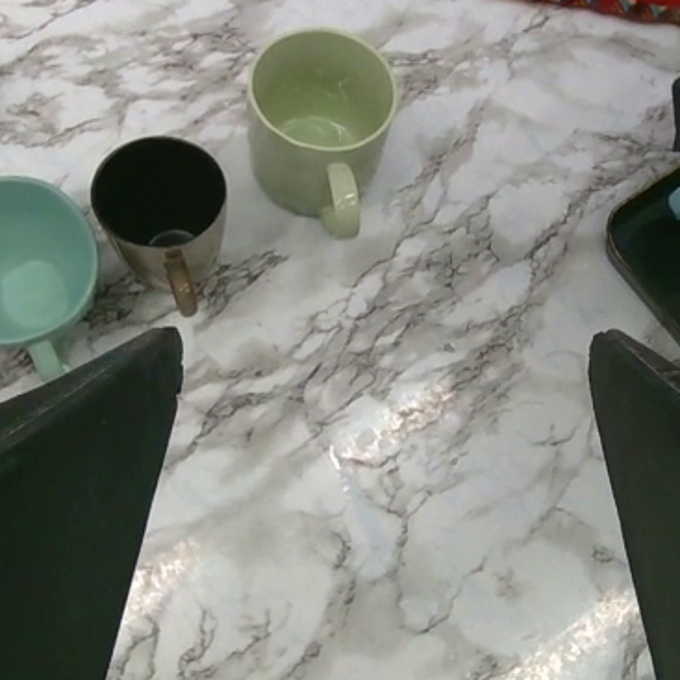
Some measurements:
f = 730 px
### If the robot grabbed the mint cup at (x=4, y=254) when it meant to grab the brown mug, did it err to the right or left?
Left.

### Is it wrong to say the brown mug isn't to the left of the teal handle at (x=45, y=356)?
No.

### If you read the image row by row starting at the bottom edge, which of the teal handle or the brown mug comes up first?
The teal handle.

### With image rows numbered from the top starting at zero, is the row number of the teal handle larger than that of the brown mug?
Yes.

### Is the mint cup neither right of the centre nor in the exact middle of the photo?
Yes.

